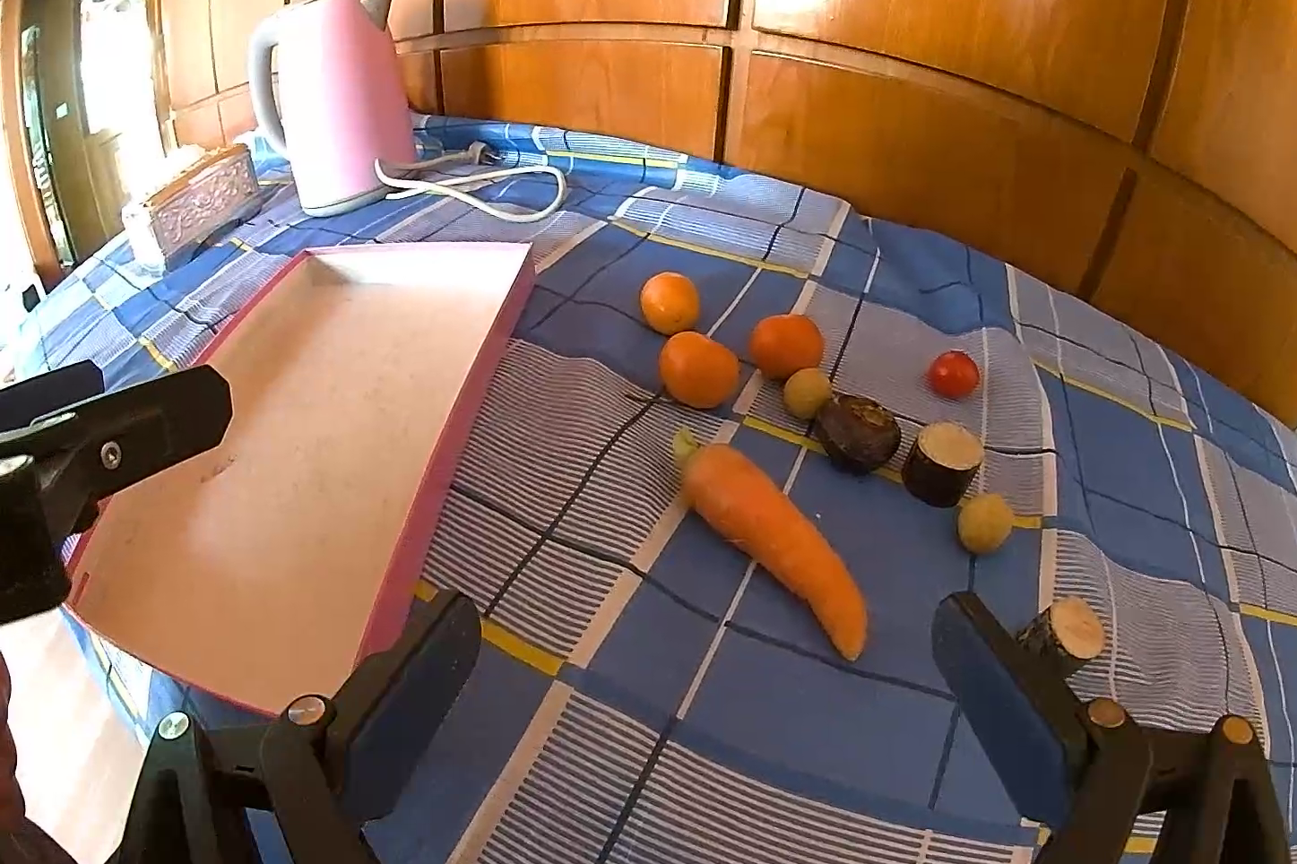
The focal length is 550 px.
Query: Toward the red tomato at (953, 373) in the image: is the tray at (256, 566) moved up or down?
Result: Up
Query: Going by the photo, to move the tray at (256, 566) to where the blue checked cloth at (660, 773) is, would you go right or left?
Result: Right
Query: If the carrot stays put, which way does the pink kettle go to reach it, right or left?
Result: Right
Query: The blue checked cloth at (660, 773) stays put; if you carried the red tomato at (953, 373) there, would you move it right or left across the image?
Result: Left
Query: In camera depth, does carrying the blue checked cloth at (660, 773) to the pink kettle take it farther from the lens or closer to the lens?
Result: Farther
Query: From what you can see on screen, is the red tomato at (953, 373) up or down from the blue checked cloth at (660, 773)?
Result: Up
